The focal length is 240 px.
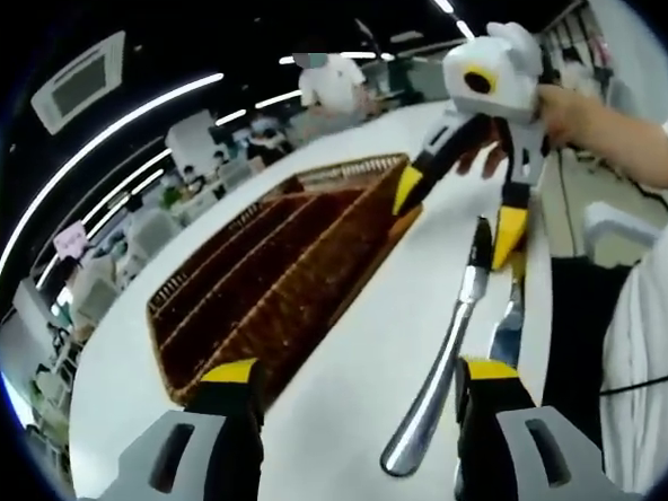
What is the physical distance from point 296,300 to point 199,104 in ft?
13.564

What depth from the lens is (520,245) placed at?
151mm

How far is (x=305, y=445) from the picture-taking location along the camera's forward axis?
103 mm

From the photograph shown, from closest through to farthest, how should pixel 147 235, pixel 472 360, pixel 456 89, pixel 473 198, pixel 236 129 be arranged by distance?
1. pixel 472 360
2. pixel 456 89
3. pixel 473 198
4. pixel 147 235
5. pixel 236 129

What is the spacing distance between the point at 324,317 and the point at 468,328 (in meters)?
0.104

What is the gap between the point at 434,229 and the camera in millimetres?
214

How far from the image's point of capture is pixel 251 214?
1.264 ft

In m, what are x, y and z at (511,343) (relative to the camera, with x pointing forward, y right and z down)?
(0.101, 0.101, 0.053)

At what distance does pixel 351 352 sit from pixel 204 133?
4.032 metres

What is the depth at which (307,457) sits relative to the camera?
96mm

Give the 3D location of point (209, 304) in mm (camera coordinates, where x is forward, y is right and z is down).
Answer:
(191, -113, 47)

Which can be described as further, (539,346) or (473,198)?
(473,198)

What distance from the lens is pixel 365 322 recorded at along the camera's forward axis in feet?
0.537

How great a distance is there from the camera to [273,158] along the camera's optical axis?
5.021 ft

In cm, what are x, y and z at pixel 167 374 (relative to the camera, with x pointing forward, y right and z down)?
(12.5, -12.3, 8.7)

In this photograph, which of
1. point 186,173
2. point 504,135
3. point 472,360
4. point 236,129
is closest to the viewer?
point 472,360

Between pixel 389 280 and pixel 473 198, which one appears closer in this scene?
pixel 389 280

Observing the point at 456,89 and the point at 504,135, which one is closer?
the point at 456,89

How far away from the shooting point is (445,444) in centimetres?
7.7

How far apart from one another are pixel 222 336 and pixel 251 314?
9.4 cm

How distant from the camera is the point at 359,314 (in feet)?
0.563

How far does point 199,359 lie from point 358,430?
158 millimetres

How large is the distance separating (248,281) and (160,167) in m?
3.891
